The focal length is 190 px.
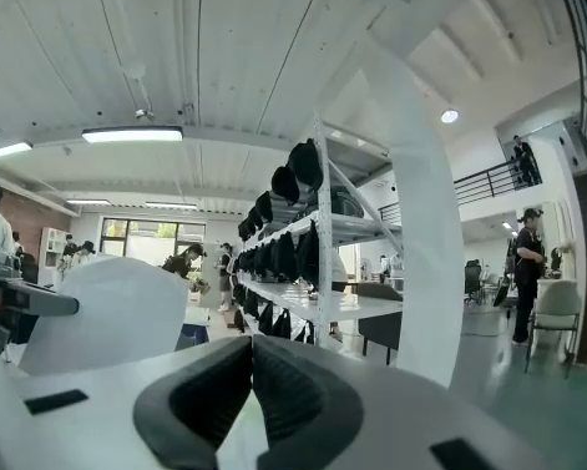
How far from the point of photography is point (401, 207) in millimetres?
919

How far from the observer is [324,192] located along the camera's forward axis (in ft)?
2.565

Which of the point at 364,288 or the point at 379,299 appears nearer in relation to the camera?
the point at 379,299

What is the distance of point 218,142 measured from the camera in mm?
2000

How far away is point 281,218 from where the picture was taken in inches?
64.59

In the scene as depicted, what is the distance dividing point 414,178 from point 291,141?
188.9cm

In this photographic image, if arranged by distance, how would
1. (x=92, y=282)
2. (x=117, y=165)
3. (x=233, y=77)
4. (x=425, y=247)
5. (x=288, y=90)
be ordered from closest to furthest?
(x=92, y=282), (x=425, y=247), (x=233, y=77), (x=288, y=90), (x=117, y=165)

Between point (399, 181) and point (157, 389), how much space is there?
3.692ft

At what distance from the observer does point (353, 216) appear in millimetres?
1119

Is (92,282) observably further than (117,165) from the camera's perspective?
No

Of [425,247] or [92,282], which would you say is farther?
[425,247]

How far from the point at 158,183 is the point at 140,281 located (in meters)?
3.929

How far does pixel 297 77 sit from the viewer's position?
147.1 cm

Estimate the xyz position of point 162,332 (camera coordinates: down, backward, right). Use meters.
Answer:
(0.164, -0.241, -0.212)

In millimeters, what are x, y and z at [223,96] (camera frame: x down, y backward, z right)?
(-1414, -1574, -638)

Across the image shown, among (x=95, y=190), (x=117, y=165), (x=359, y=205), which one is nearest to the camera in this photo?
(x=359, y=205)

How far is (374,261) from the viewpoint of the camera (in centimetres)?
589.2

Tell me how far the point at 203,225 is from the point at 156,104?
329.4 centimetres

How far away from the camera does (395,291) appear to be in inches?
41.92

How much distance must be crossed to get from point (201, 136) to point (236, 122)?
1.454 feet

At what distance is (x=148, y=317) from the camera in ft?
0.759

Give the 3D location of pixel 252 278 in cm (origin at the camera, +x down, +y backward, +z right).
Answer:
(53.7, -222.4, -49.4)

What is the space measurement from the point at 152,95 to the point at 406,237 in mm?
2420
